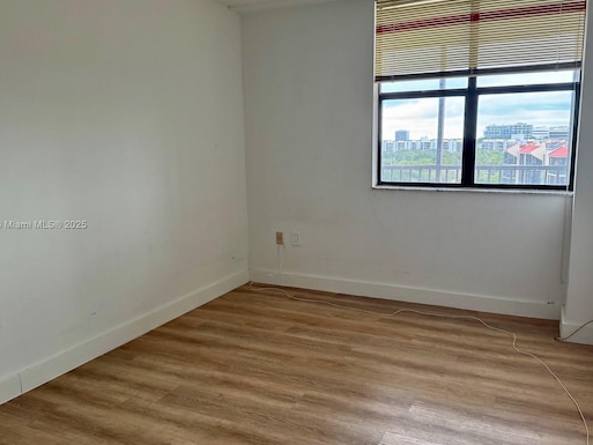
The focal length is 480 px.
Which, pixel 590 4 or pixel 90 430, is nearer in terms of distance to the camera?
pixel 90 430

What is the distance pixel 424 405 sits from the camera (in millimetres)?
2439

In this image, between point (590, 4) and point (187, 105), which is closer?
point (590, 4)

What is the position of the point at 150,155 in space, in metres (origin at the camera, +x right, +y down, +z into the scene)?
(-1.03, -0.48, 3.45)

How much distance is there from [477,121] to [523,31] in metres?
0.67

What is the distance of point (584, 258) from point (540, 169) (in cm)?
72

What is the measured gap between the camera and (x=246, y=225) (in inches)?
180

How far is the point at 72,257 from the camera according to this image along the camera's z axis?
2921 millimetres

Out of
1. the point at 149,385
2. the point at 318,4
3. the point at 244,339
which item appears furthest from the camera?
the point at 318,4

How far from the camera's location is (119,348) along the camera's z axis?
127 inches

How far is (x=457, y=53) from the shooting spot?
354 centimetres

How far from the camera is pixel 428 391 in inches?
101

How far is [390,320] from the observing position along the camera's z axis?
3.59 m

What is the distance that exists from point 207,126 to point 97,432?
8.08 ft

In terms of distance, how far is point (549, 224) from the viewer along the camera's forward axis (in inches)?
135

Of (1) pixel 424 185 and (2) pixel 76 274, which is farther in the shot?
(1) pixel 424 185

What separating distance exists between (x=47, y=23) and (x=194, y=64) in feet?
4.09

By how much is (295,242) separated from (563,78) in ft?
8.10

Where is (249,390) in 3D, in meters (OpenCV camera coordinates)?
(-0.26, 0.92, 2.64)

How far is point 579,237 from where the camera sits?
10.1 ft

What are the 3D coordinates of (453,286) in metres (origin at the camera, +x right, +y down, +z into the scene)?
(1.26, 0.51, 3.83)

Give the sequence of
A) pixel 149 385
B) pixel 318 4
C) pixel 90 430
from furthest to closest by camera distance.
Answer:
pixel 318 4 → pixel 149 385 → pixel 90 430

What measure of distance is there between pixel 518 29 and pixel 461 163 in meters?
1.00
